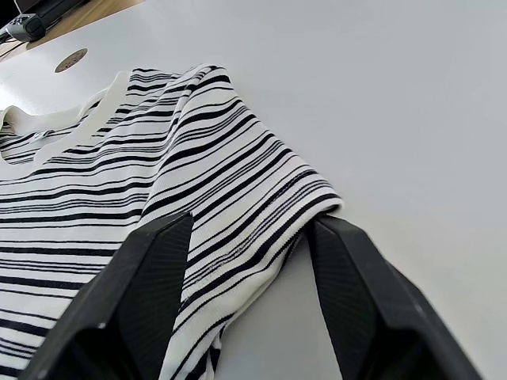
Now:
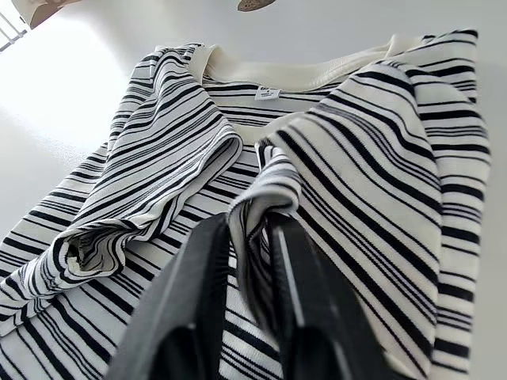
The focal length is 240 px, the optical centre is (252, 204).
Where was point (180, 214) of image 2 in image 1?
out of view
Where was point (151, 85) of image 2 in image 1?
out of view
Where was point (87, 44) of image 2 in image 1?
out of view
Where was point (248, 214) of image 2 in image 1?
moved
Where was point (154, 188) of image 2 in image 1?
out of view
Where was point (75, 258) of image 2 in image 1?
out of view
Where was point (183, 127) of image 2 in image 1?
out of view
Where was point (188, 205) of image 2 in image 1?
out of view
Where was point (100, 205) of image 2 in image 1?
out of view
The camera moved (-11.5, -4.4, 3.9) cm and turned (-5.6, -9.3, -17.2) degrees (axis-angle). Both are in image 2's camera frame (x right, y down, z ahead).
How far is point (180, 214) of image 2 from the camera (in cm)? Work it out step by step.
Match in image 1: out of view, so can't triangulate
Depth ~ 14.8 cm
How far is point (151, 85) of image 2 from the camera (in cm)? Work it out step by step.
Match in image 1: out of view, so can't triangulate
Depth ~ 20.7 cm
